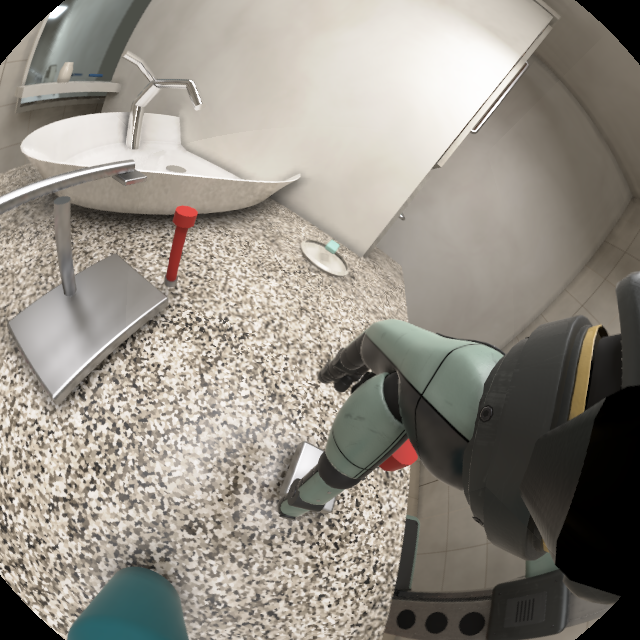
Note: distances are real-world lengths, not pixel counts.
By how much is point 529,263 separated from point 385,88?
1.27m

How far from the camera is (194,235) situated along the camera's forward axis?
430 mm

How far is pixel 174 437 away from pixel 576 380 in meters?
0.28

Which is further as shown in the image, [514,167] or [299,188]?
[514,167]

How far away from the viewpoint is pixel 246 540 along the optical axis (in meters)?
0.16

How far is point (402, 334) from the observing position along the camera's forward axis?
101 millimetres

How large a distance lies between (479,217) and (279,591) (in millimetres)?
1538

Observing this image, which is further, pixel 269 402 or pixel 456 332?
pixel 456 332

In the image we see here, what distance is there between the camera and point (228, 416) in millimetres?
251

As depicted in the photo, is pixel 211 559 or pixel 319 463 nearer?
pixel 319 463

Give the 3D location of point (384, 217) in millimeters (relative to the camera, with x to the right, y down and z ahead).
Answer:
(210, -333, 736)

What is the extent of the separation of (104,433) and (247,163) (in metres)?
0.89

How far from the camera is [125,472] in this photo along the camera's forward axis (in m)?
0.15

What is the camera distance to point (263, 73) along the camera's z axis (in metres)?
0.53

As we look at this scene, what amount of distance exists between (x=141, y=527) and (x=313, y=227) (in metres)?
0.85

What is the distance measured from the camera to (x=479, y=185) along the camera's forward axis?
97.4cm

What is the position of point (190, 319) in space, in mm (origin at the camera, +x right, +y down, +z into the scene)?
(-178, -1, 307)

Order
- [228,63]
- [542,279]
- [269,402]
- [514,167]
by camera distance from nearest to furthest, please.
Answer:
[269,402] → [228,63] → [514,167] → [542,279]

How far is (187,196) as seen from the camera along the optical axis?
36.9 centimetres

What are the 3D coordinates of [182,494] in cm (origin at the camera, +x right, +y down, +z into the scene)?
(-13.0, 16.4, 16.6)

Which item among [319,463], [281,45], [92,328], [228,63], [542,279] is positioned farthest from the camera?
[542,279]

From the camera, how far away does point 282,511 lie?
11.3 cm

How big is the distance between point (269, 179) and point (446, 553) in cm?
193.8
